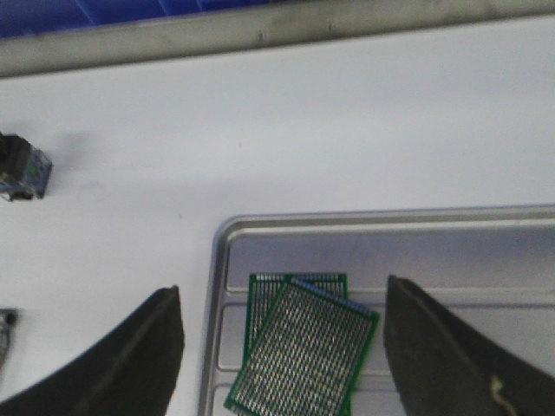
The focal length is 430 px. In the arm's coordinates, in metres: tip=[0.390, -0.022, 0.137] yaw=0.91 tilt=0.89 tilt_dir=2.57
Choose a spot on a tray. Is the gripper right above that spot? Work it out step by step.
Tray: pixel (347, 224)
Spot straight below the gripper: (314, 382)
Gap right in the image ≈ 0.027 m
Gap up in the image ≈ 0.092 m
Image right, in the arm's axes = (cos(yaw), sin(yaw)) = (cos(0.91), sin(0.91)) = (0.614, 0.790)
Image up, in the arm's axes = (-sin(yaw), cos(yaw)) = (-0.790, 0.614)
Move = gap right * image right + gap up * image up = 0.027 * (0.614, 0.790) + 0.092 * (-0.790, 0.614) = (-0.056, 0.078) m
Goal = tip + move = (0.390, -0.022) + (-0.056, 0.078) = (0.334, 0.056) m
Length of the move = sqrt((-0.056)^2 + 0.078^2) = 0.096 m
Lined up (within 0.02 m)? 0.096 >= 0.02, so no
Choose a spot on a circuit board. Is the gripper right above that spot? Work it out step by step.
Circuit board: pixel (302, 359)
Spot straight below the gripper: (314, 382)
Gap right in the image ≈ -0.006 m
Gap up in the image ≈ 0.012 m
Image right, in the arm's axes = (cos(yaw), sin(yaw)) = (cos(0.91), sin(0.91)) = (0.614, 0.790)
Image up, in the arm's axes = (-sin(yaw), cos(yaw)) = (-0.790, 0.614)
Move = gap right * image right + gap up * image up = -0.006 * (0.614, 0.790) + 0.012 * (-0.790, 0.614) = (-0.013, 0.003) m
Goal = tip + move = (0.390, -0.022) + (-0.013, 0.003) = (0.377, -0.019) m
Length of the move = sqrt((-0.013)^2 + 0.003^2) = 0.013 m
Lined up (within 0.02 m)? 0.013 < 0.02, so yes
